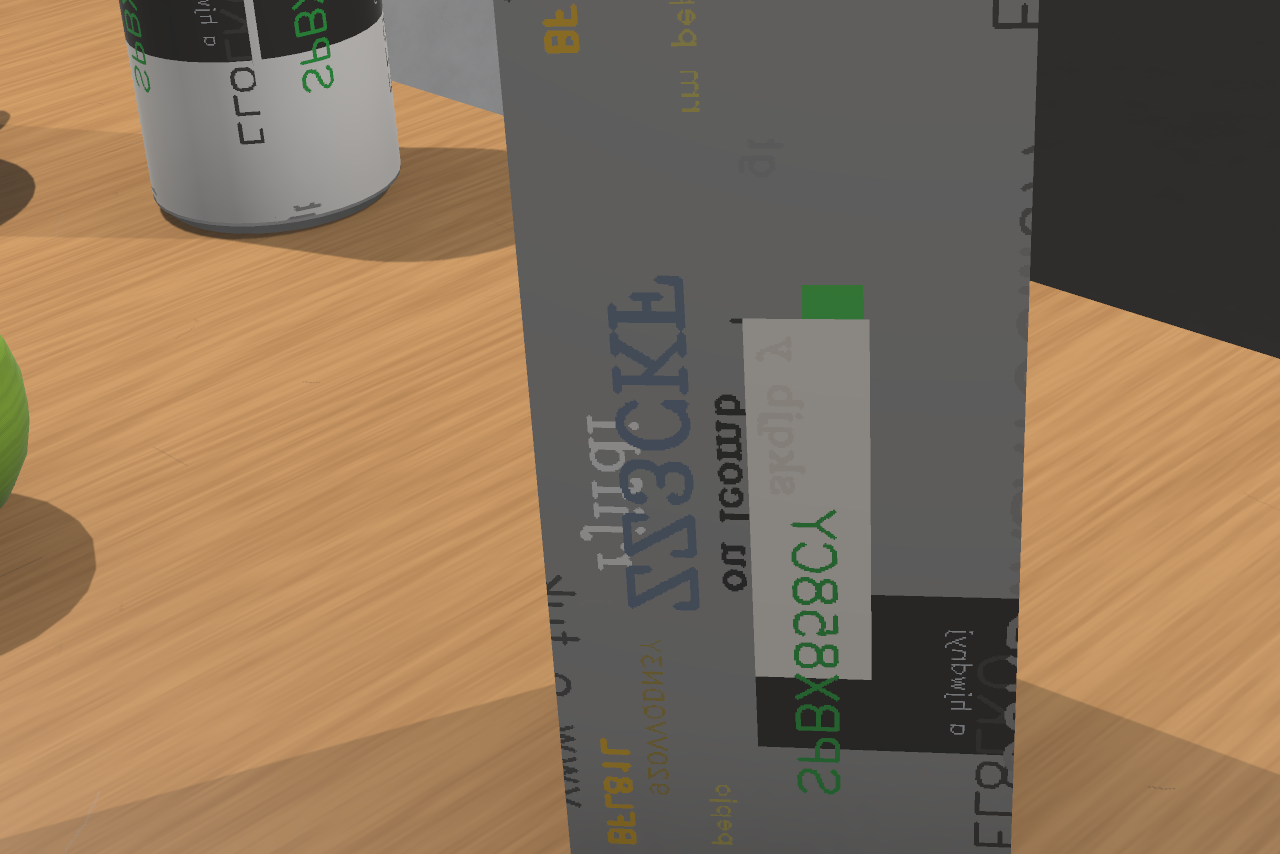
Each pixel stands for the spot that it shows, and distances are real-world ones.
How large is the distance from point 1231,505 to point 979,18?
20.9cm

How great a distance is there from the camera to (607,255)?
294 millimetres

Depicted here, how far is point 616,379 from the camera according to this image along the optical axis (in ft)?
0.996

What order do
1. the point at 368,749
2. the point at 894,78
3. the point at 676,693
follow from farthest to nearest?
the point at 368,749, the point at 676,693, the point at 894,78

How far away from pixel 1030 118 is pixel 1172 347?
25.4cm

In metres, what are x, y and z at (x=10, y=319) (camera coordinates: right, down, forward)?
(-0.169, -0.029, 0.571)

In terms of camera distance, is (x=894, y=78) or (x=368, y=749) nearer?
(x=894, y=78)

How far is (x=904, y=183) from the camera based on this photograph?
11.16 inches

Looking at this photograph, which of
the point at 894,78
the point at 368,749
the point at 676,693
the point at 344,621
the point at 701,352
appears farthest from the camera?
the point at 344,621

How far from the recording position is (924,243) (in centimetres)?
28.7

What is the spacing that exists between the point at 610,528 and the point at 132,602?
0.536 feet

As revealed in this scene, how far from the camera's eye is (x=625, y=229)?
0.959 ft

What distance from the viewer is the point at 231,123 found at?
59.4cm

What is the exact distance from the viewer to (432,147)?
668mm

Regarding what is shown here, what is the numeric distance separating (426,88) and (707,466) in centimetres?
251.7

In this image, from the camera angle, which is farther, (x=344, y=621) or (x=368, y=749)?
(x=344, y=621)

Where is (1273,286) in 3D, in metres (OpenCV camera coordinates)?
(0.691, -0.153, 2.326)

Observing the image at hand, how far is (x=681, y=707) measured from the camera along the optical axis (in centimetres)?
32.9

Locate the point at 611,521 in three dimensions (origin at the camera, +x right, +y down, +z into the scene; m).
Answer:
(-0.004, 0.014, 0.315)

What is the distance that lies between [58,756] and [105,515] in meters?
0.090

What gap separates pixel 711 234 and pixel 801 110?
2.2 centimetres

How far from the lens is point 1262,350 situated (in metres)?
2.193
